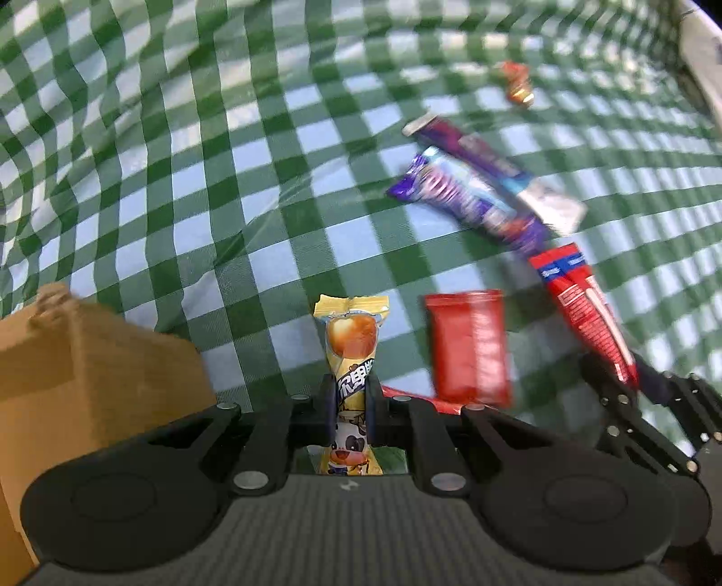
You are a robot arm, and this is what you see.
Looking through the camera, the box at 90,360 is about 3.8 inches away.
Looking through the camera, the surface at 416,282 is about 9.0 inches away.
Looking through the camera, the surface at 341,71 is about 11.2 inches away.
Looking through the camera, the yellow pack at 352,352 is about 6.0 inches away.
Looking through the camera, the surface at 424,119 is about 10.3 inches away.
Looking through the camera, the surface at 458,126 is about 10.4 inches away.
